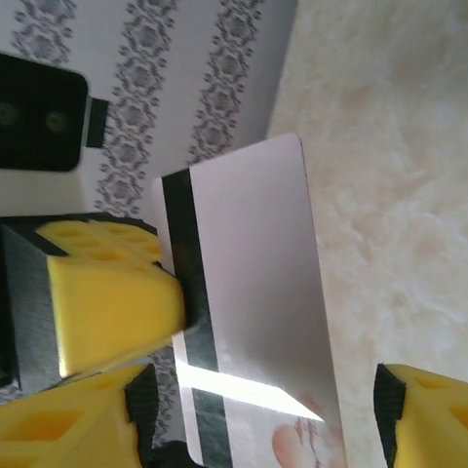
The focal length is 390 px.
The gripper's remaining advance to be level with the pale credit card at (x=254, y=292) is 0.010 m.
